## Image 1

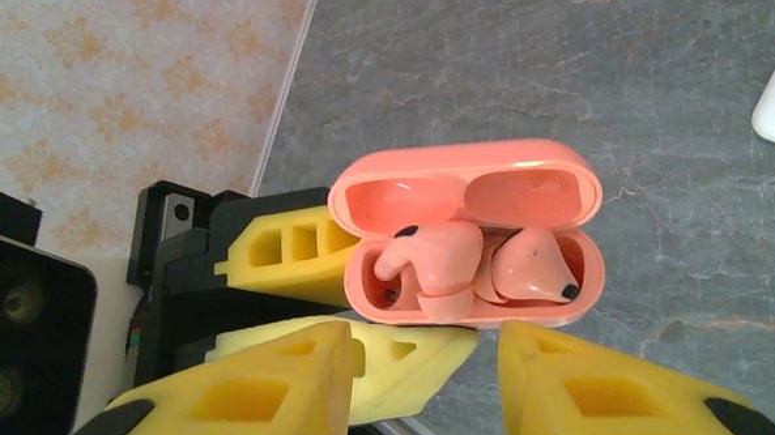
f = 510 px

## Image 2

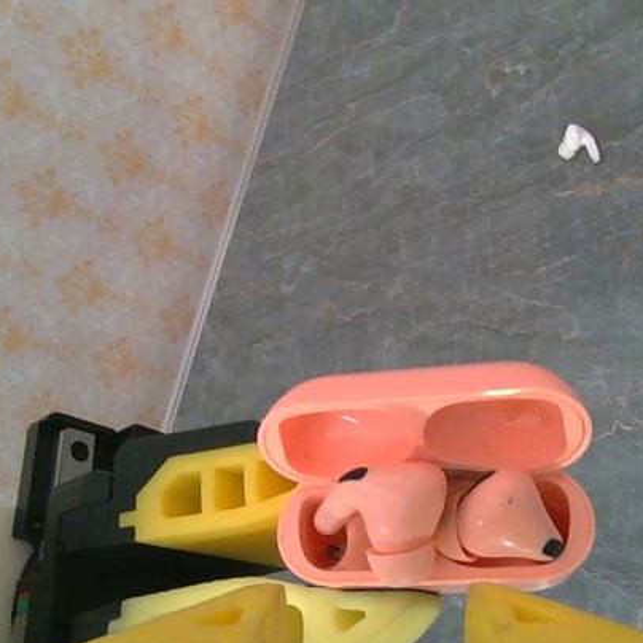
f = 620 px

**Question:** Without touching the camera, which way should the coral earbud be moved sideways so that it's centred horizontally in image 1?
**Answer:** Left

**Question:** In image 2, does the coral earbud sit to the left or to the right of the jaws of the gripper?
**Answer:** Right

